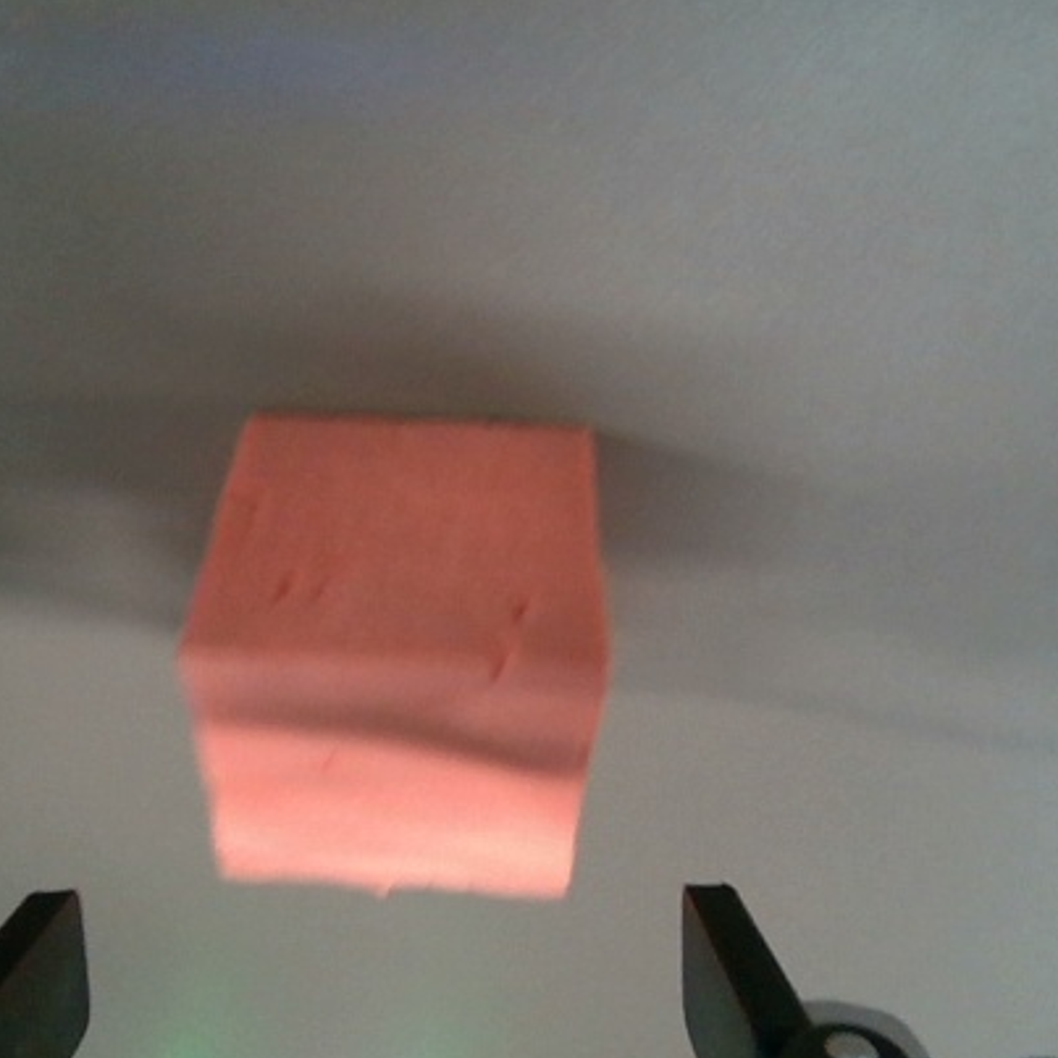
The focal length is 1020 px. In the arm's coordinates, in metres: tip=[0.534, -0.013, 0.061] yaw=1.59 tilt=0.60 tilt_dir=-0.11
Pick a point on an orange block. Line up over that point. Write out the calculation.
Orange block: at (397, 647)
Spot straight below the gripper: (393, 845)
Offset right in the image ≈ 0.002 m
Offset up in the image ≈ 0.043 m
Image right, in the arm's axes = (cos(yaw), sin(yaw)) = (cos(1.59), sin(1.59)) = (-0.019, 1.000)
Image up, in the arm's axes = (-sin(yaw), cos(yaw)) = (-1.000, -0.019)
Move = offset right · image right + offset up · image up = 0.002 · (-0.019, 1.000) + 0.043 · (-1.000, -0.019) = (-0.043, 0.001) m
Target = tip + move = (0.534, -0.013) + (-0.043, 0.001) = (0.491, -0.012) m
Length of the move = √((-0.043)² + 0.001²) = 0.043 m
Lined up before the move (within 0.02 m)? 0.043 ≥ 0.02, so no
